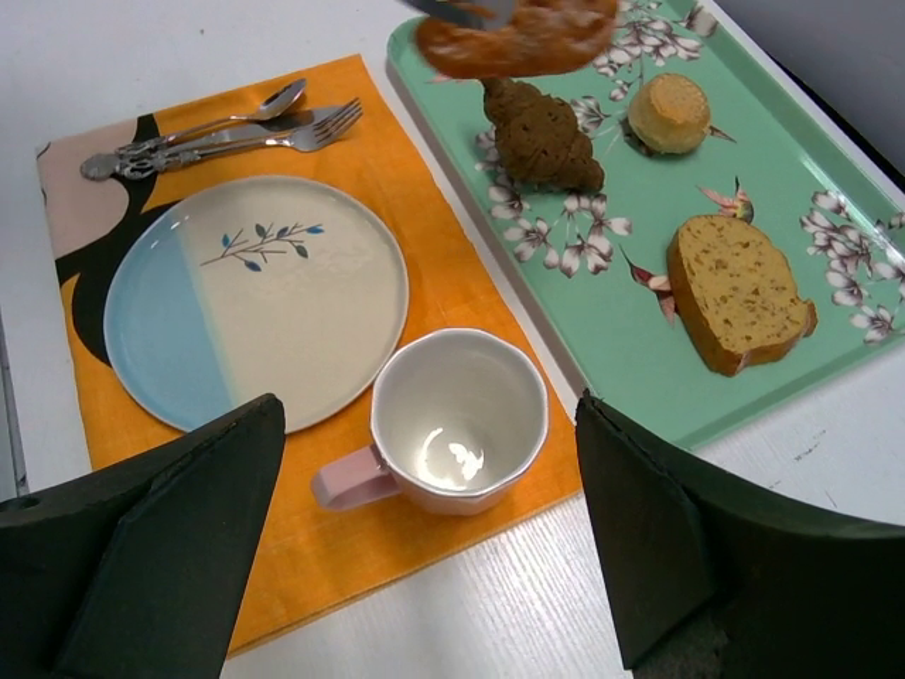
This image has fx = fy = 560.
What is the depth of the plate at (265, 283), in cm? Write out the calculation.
Real size ≈ 21.0 cm
Opposite edges: (106, 303), (407, 303)
Size in pixels = 407 − 106 = 301 px
Distance = focal length × real size ÷ size in pixels = 560 × 21.0 ÷ 301 = 39.1 cm
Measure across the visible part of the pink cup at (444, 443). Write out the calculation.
Real size ≈ 7.5 cm
Opposite edges: (372, 397), (511, 485)
Size in pixels = √((511 − 372)² + (485 − 397)²) = 165 px
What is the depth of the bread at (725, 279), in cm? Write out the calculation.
Real size ≈ 11.7 cm
Opposite edges: (691, 220), (774, 360)
Size in pixels = √((774 − 691)² + (360 − 220)²) = 163 px
Distance = focal length × real size ÷ size in pixels = 560 × 11.7 ÷ 163 = 40.2 cm
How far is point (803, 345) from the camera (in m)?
0.400
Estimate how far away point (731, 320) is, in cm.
37.9
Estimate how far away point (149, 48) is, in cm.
50.7
